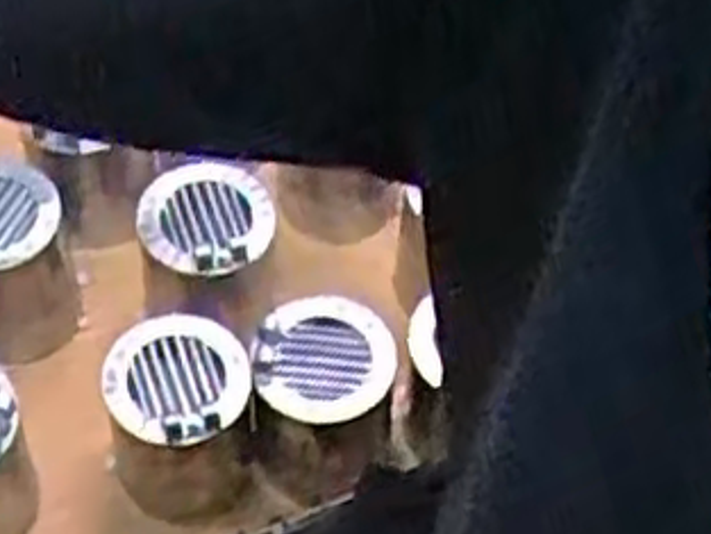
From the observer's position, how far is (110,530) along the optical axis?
91.9cm

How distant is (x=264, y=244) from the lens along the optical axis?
88.2 centimetres

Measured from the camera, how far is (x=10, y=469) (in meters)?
0.887

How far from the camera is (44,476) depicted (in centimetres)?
90.3

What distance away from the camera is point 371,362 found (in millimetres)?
849

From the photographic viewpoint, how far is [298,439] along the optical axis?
84.3cm

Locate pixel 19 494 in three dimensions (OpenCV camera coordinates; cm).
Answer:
(-21.3, 14.3, 89.1)

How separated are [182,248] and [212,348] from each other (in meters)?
0.069

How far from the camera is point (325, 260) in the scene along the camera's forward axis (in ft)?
3.463

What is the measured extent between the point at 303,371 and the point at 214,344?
0.184 ft

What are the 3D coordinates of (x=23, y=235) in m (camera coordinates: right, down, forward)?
(-0.208, -0.020, 0.893)

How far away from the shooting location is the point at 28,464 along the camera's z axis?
0.895 meters

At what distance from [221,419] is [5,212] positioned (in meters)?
0.197

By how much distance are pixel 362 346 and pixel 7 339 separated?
0.254m

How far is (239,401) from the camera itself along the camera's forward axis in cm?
82.9

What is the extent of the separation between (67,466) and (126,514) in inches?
1.99

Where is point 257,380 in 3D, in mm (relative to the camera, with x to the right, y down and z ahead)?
(-58, 67, 836)
